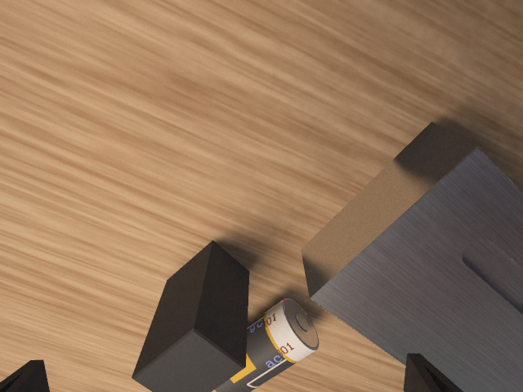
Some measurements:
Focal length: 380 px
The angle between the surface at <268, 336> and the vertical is 40°.
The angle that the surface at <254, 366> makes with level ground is 18°.
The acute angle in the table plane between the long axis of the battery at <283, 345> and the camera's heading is 49°.
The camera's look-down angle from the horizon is 66°.
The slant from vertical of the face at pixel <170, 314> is 0°.
